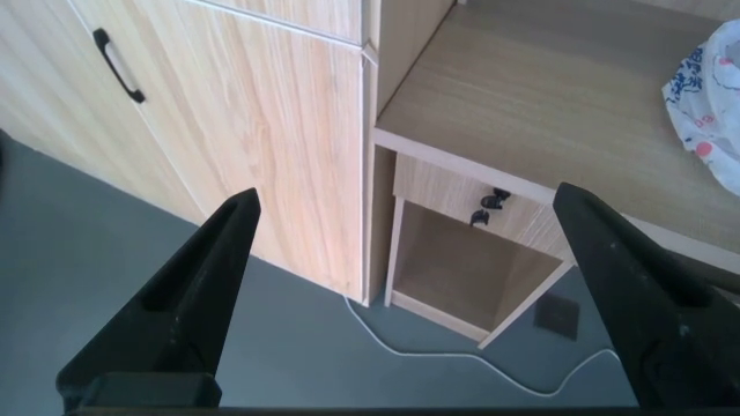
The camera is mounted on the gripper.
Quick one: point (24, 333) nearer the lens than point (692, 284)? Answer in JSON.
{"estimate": false}

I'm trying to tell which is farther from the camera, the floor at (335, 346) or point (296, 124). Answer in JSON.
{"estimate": "floor at (335, 346)"}

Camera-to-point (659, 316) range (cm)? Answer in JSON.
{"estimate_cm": 8.2}

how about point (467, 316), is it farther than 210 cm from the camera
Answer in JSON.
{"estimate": false}

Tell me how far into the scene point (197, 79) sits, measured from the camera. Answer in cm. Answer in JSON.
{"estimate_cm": 51.8}

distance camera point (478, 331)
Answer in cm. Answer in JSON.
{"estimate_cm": 92.1}

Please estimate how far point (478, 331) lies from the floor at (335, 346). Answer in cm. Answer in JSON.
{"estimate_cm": 36.7}

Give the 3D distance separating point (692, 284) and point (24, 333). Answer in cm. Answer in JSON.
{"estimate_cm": 146.8}

